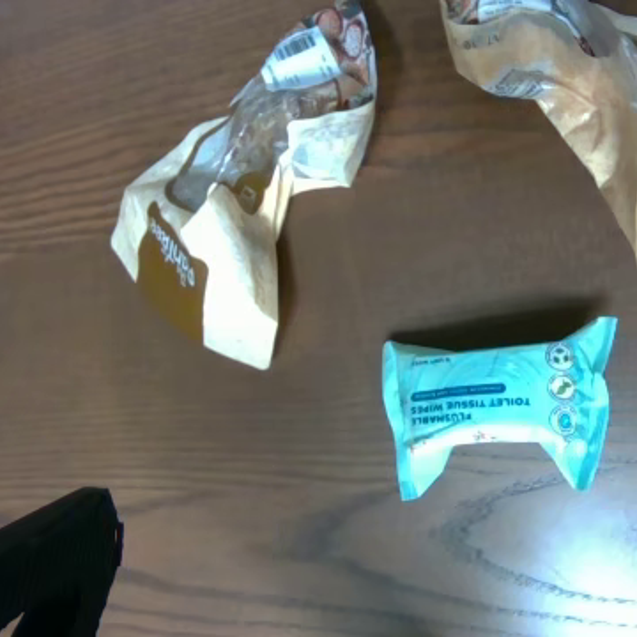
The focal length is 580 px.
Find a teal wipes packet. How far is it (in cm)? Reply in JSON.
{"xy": [510, 395], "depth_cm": 27.8}
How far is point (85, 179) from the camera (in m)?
0.400
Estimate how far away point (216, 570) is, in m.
0.379
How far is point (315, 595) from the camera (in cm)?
36.0
